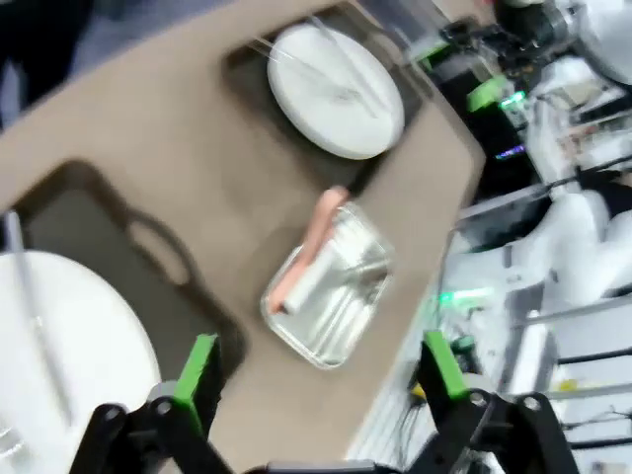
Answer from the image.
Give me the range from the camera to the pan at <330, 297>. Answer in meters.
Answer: approx. 0.48 m
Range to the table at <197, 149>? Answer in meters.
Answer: approx. 0.42 m
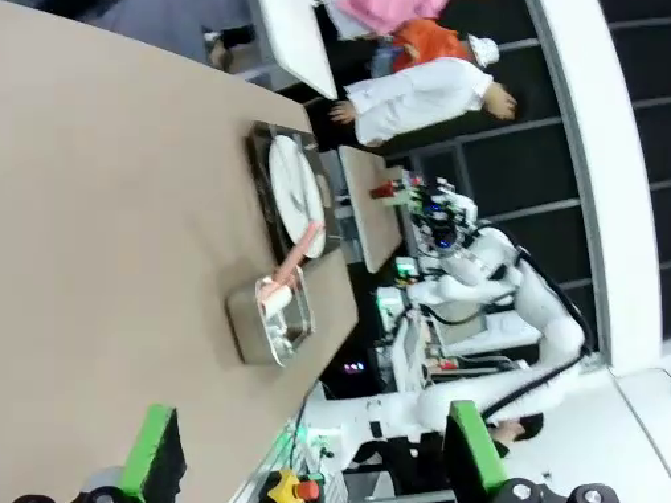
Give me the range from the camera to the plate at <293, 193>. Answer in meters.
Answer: approx. 0.96 m
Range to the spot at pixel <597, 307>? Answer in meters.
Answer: approx. 4.41 m
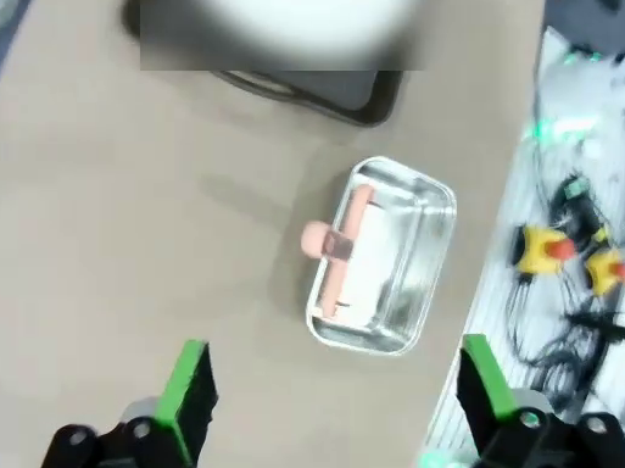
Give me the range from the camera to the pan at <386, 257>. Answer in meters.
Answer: approx. 0.48 m
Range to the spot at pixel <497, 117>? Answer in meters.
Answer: approx. 0.52 m
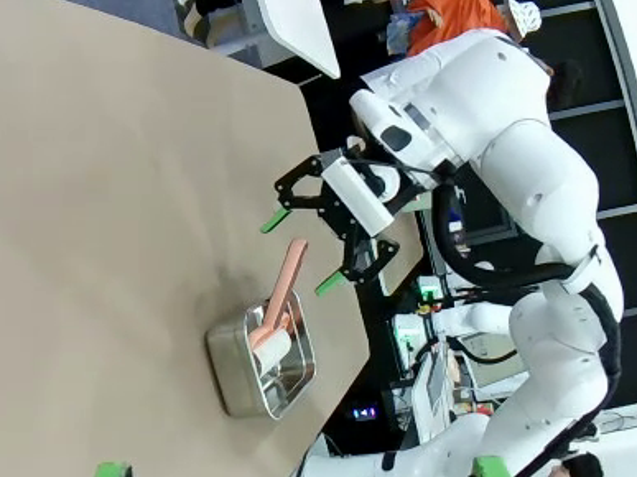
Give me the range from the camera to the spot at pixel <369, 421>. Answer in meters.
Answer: approx. 2.82 m
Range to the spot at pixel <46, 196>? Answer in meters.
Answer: approx. 0.45 m
